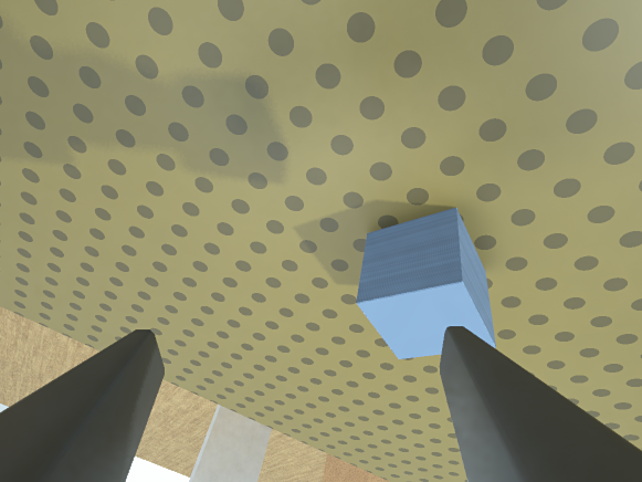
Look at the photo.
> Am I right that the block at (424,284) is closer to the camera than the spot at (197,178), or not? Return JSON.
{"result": true}
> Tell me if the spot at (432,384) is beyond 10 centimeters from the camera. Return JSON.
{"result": true}
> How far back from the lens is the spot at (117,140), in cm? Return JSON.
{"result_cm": 19.1}
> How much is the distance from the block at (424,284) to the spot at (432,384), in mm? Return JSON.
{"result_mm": 161}
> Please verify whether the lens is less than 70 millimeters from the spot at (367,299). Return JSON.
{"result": false}
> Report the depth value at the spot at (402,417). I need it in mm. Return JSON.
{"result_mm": 334}
